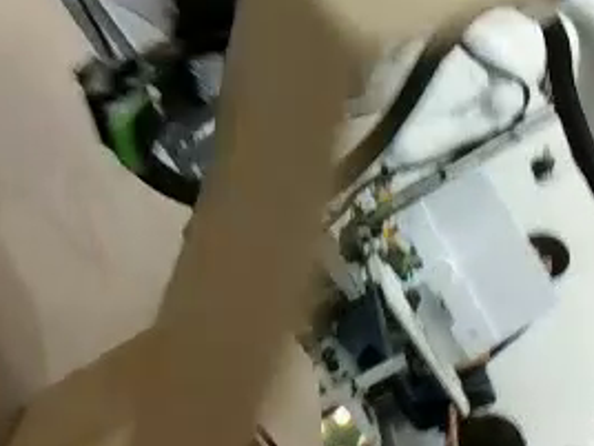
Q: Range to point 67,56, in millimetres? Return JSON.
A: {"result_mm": 698}
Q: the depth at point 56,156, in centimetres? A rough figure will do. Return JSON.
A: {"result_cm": 56}
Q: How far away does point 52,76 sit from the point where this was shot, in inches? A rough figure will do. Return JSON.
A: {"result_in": 25}
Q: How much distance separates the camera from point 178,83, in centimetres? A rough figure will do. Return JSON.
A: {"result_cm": 38}
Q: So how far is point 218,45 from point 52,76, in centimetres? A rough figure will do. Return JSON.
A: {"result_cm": 30}
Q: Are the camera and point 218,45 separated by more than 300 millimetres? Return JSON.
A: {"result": true}
